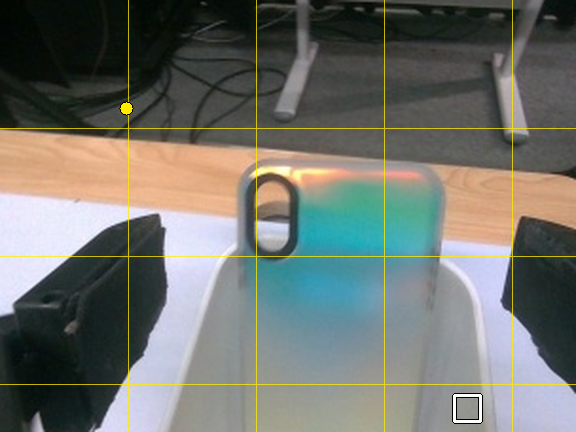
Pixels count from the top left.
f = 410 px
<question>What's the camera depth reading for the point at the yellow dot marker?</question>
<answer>59.5 inches</answer>
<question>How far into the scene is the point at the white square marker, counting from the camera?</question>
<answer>5.2 inches</answer>
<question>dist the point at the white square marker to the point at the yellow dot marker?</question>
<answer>62.7 inches</answer>
